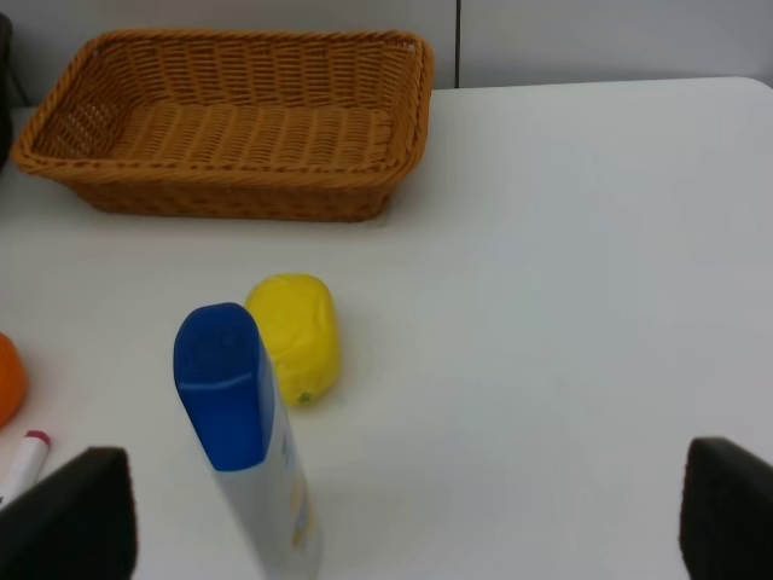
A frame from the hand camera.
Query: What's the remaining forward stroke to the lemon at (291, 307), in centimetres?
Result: 29.2 cm
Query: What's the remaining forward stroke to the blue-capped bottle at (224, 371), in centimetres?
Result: 12.0 cm
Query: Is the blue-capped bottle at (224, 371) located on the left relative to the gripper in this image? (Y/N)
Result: Y
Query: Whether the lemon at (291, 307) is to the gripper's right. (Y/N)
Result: N
